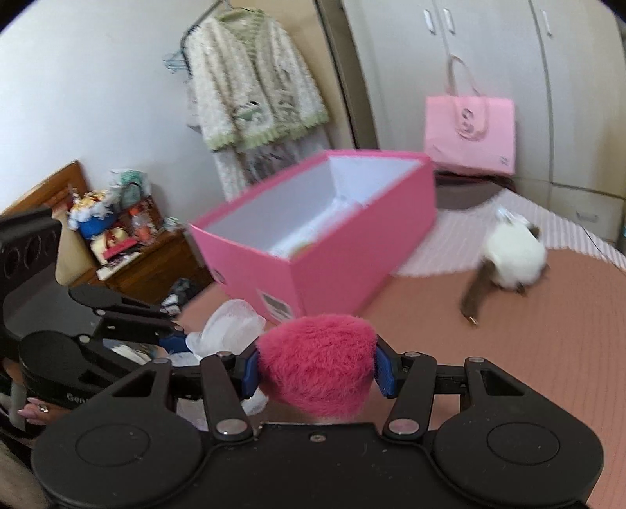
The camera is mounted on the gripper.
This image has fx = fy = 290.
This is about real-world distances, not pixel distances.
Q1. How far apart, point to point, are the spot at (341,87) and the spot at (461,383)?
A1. 39.0 inches.

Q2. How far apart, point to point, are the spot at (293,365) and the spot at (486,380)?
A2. 2.7 inches.

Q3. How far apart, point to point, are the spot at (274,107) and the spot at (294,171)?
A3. 32.2 inches.

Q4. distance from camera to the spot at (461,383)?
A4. 3.1 inches.

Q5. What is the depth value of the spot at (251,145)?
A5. 41.7 inches.

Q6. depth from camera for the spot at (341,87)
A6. 32.2 inches.

